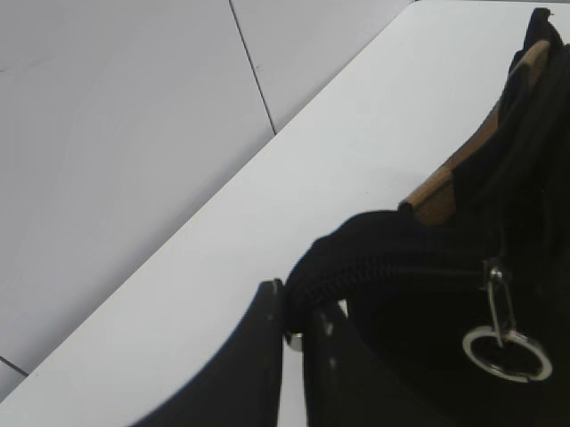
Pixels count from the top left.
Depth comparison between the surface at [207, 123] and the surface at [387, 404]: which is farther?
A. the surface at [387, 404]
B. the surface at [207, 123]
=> B
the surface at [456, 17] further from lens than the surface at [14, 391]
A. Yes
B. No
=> A
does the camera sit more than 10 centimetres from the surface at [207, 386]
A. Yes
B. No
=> B
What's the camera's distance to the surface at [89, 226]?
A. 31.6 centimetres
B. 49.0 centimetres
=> B
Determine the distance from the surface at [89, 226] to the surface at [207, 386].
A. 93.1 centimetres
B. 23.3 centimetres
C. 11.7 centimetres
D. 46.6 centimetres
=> D
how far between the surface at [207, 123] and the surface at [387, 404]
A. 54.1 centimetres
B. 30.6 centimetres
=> A
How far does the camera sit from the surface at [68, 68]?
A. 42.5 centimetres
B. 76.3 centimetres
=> A
